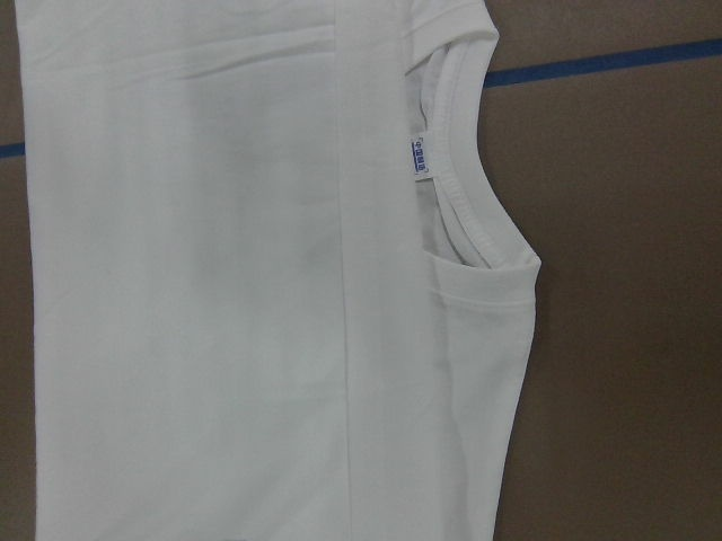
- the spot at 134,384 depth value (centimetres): 35.5
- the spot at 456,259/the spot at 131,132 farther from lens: spot at 131,132
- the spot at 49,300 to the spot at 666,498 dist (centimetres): 41.9
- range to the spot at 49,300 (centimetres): 37.6
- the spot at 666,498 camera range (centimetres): 29.0
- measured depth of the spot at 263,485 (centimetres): 33.2
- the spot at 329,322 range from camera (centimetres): 33.2
